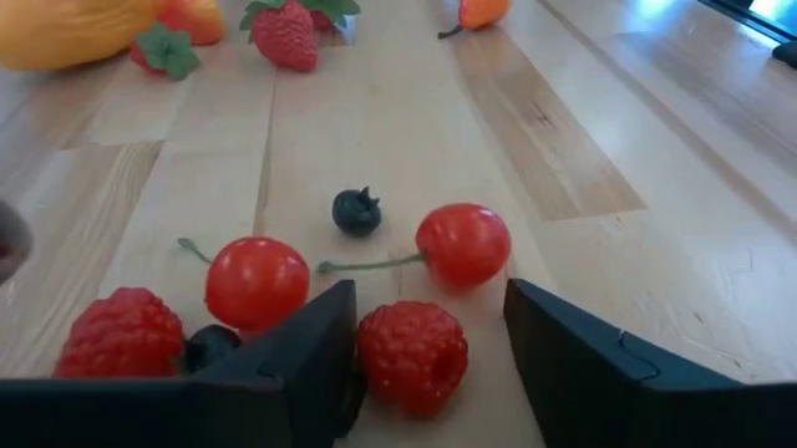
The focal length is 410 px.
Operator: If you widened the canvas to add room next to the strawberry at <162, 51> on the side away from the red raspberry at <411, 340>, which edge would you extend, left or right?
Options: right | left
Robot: left
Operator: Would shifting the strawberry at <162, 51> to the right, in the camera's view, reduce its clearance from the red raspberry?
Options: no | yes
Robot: yes
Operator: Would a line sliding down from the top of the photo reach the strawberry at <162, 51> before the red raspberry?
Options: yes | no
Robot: yes
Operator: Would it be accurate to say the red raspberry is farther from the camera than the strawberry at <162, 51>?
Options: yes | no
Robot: no
